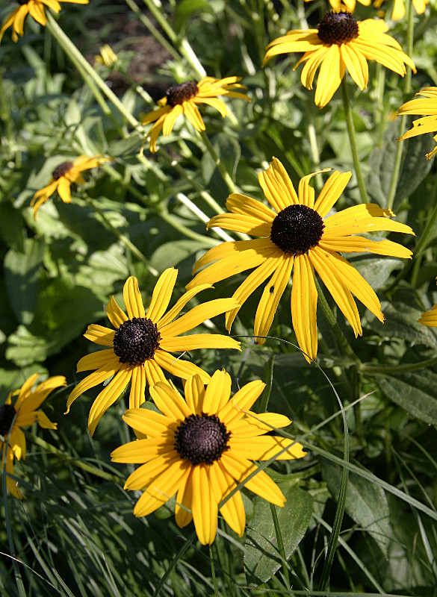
### Camera-to-flower head in shade at 299,251 range? Roughly is fine.
0.30 meters

### The green stem at 353,141 vs the flower disc at 202,439: is the first one nearer the camera? True or false?
false

### How far is the green leaf at 266,533 from me, looking through this camera? Roughly is fine.
0.31 meters

### Is the surface at 279,198 or the surface at 162,490 the nearer one?
the surface at 162,490

### Estimate the distance between the camera and the surface at 246,397. Roughly is fine.
0.29 meters

